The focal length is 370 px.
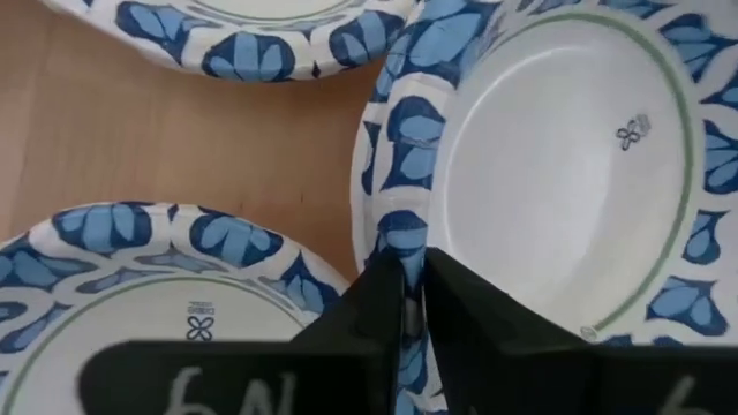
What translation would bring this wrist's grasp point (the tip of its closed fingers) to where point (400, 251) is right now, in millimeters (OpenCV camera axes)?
(-3, -8, -16)

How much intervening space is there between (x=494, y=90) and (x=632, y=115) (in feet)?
0.195

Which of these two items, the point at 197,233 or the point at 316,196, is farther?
the point at 316,196

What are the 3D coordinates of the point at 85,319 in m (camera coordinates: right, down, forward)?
(-0.107, 0.042, 0.141)

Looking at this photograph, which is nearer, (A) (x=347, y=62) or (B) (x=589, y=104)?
(A) (x=347, y=62)

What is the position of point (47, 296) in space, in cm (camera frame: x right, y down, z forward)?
(-10.7, 2.9, 12.4)

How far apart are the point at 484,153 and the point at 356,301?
96 mm

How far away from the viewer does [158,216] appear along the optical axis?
11.1 cm

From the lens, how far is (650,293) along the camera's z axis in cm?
15.4

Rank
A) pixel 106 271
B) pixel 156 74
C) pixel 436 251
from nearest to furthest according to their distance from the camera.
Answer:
pixel 436 251, pixel 106 271, pixel 156 74

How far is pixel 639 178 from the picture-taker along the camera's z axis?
154 mm

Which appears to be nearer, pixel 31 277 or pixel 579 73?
pixel 31 277

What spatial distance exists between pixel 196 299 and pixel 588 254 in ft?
0.539

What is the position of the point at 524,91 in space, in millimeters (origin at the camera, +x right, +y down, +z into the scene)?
(59, -45, 143)

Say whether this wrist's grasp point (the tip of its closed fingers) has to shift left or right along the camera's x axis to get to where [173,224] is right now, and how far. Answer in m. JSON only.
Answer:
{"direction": "left", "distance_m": 0.069}

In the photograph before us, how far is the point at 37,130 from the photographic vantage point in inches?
5.61

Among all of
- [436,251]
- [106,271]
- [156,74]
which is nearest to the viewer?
[436,251]

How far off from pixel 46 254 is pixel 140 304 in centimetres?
4.9

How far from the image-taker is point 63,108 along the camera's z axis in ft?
0.470

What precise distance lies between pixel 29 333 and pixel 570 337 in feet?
0.552

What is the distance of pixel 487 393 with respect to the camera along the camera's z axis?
0.200 feet

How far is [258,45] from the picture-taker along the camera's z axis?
11.8 centimetres

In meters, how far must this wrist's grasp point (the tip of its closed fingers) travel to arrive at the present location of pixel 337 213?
0.059

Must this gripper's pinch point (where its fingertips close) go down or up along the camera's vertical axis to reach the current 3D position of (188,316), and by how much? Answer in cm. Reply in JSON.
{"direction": "down", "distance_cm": 2.5}

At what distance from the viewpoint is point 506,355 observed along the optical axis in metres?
0.054

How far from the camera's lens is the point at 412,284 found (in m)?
0.094
